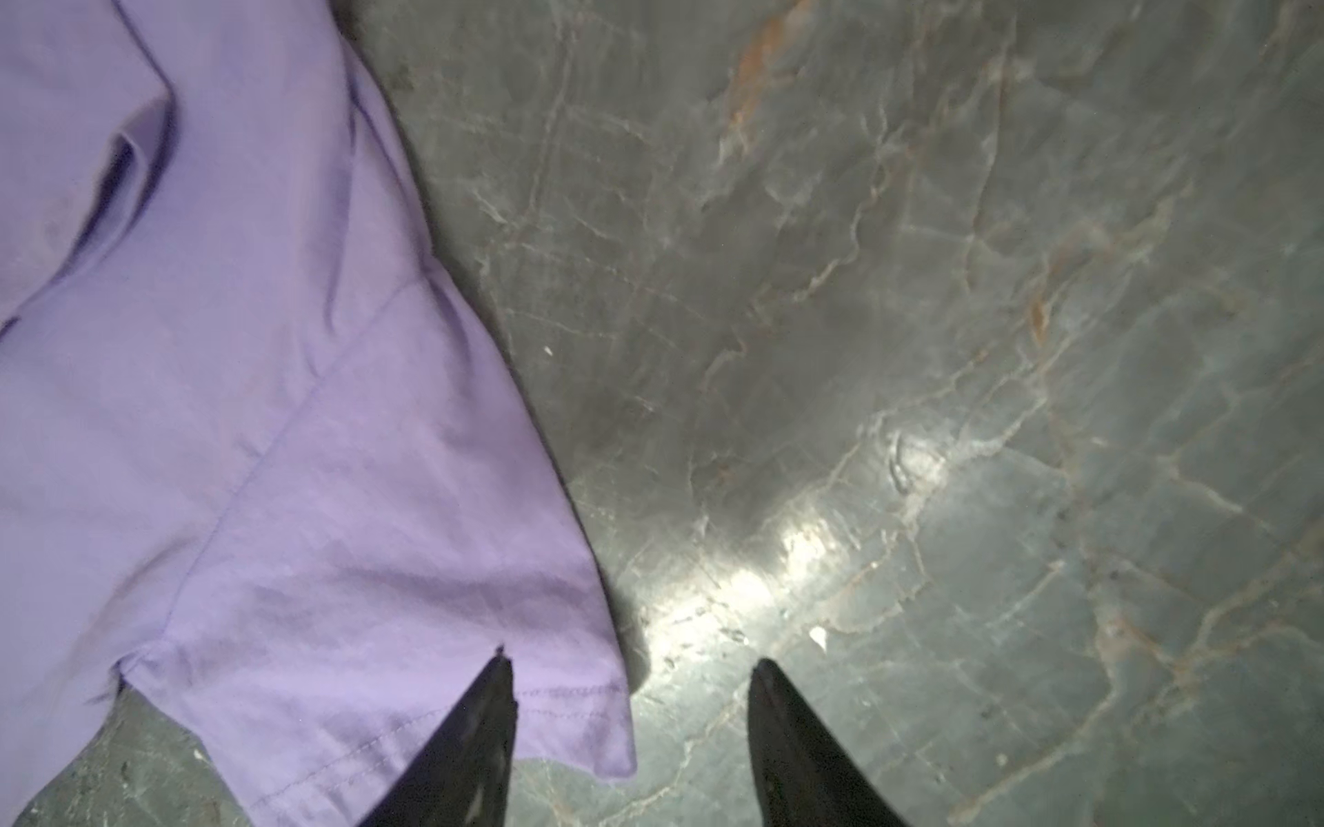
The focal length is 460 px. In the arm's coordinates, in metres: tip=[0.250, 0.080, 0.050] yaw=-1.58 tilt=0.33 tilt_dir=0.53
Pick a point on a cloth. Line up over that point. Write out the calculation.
Cloth: pixel (287, 521)
Spot straight below the gripper: (653, 567)
Error right in the image ≈ -0.117 m
Error up in the image ≈ 0.008 m
Image right, in the arm's axes = (cos(yaw), sin(yaw)) = (cos(-1.58), sin(-1.58)) = (-0.009, -1.000)
Image up, in the arm's axes = (-sin(yaw), cos(yaw)) = (1.000, -0.009)
Move = error right · image right + error up · image up = -0.117 · (-0.009, -1.000) + 0.008 · (1.000, -0.009) = (0.009, 0.117) m
Goal = tip + move = (0.250, 0.080) + (0.009, 0.117) = (0.259, 0.197) m
Length of the move = √(0.009² + 0.117²) = 0.117 m
Lined up to begin with (within 0.02 m)? 0.117 ≥ 0.02, so no
